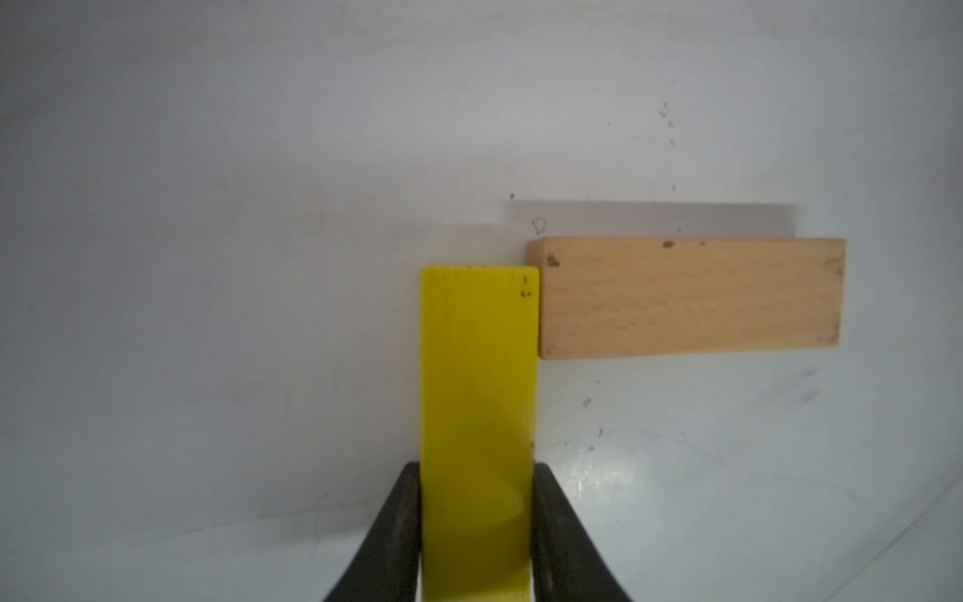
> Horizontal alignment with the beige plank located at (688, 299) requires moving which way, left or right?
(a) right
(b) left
(a) right
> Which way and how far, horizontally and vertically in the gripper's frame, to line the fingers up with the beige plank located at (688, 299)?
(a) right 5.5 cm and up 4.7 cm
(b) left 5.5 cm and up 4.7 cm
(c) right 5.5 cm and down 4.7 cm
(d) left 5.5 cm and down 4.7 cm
(a) right 5.5 cm and up 4.7 cm
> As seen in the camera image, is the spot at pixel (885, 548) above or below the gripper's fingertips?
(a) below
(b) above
(a) below
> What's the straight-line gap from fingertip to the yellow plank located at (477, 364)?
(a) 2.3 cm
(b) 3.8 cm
(b) 3.8 cm
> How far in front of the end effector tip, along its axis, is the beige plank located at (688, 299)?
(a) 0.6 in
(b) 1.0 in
(a) 0.6 in
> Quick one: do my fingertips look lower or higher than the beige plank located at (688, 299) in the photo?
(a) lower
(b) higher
(a) lower
